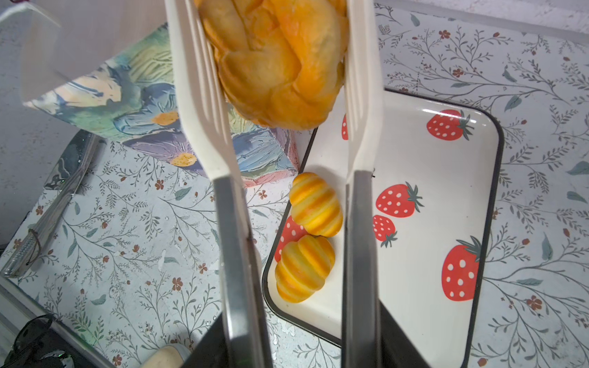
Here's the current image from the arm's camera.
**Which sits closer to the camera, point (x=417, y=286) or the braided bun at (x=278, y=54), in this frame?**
the braided bun at (x=278, y=54)

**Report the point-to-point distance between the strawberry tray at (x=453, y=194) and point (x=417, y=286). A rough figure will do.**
roughly 5 inches

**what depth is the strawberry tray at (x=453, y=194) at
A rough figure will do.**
roughly 13 inches

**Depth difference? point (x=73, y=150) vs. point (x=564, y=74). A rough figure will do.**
roughly 5 inches

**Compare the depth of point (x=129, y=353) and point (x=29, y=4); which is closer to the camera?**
point (x=29, y=4)

